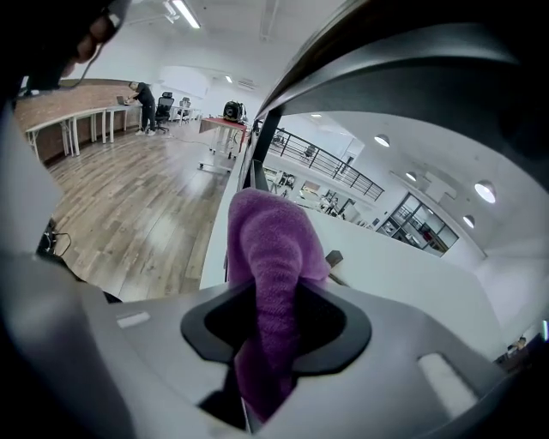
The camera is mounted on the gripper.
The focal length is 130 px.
| the surface at 160,247 range from camera | 0.74 meters. |
| the surface at 186,185 depth value | 1.38 meters. |
| the surface at 377,211 depth (from camera) | 6.26 meters. |
